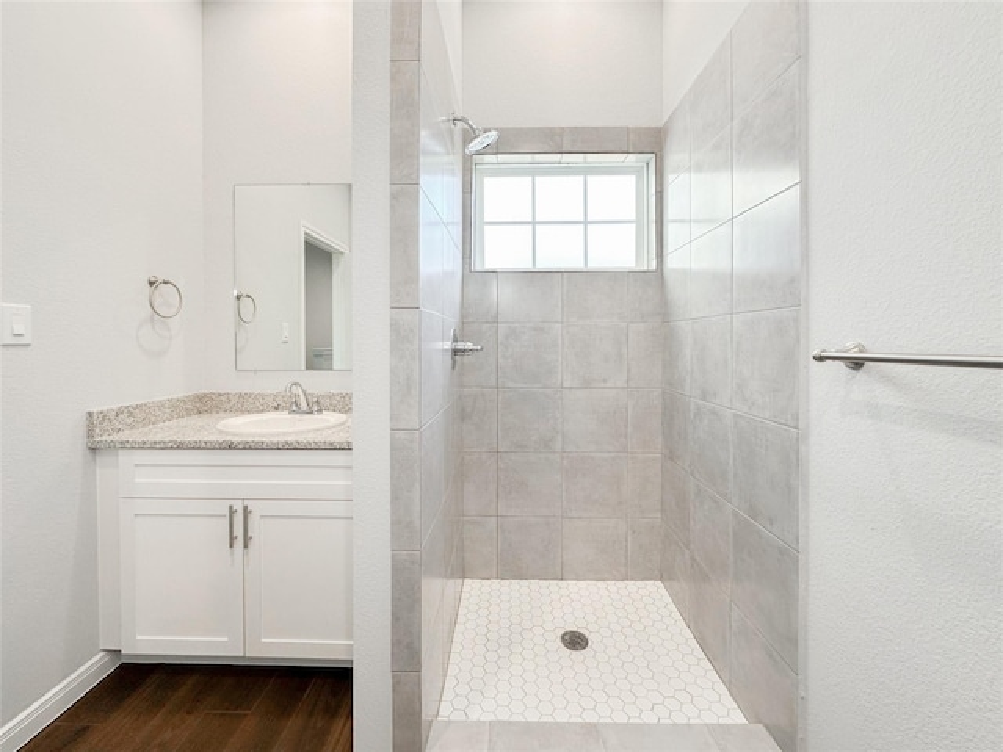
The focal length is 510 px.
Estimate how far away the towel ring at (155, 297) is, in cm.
215.3
